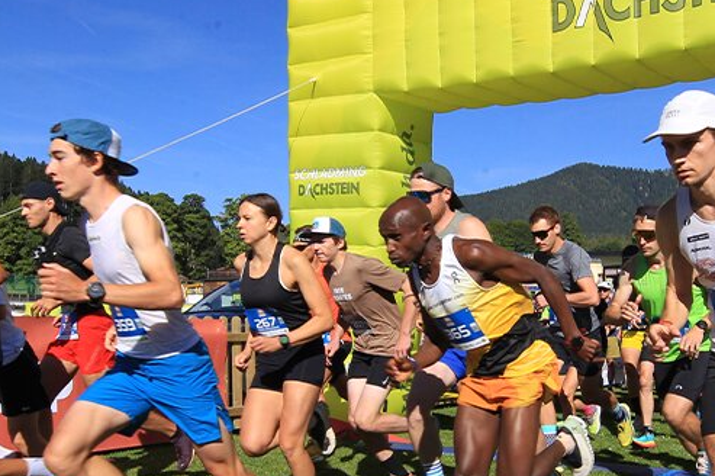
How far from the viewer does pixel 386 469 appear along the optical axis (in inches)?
267

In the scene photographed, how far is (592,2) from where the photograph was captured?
8.59 meters

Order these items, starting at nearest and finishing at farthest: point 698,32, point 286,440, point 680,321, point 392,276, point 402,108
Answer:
point 680,321 → point 286,440 → point 392,276 → point 698,32 → point 402,108

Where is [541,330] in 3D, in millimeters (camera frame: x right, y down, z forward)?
(1054, 525, 4418)

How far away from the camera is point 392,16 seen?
32.8 ft

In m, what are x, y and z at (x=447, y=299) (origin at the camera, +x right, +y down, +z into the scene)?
(0.47, 0.32, 4.09)

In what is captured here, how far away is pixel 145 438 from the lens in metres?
8.37

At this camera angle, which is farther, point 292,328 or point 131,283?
point 292,328

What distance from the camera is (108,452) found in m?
8.18

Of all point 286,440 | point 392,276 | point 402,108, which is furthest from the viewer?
point 402,108

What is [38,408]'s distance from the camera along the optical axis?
16.4ft

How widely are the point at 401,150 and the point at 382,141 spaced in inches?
11.5

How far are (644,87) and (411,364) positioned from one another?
567 cm

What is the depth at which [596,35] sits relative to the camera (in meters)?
8.57

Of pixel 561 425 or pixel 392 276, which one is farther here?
pixel 392 276

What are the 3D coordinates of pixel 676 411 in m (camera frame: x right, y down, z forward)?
(2.04, 1.10, 4.82)

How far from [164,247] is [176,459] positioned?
167 inches

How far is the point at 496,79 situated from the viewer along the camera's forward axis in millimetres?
9274

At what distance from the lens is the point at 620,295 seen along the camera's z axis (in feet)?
22.5

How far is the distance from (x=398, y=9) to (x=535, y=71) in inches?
78.0

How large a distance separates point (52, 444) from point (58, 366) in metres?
3.11

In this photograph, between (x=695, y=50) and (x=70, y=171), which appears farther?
(x=695, y=50)

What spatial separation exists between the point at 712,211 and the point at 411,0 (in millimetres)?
7222
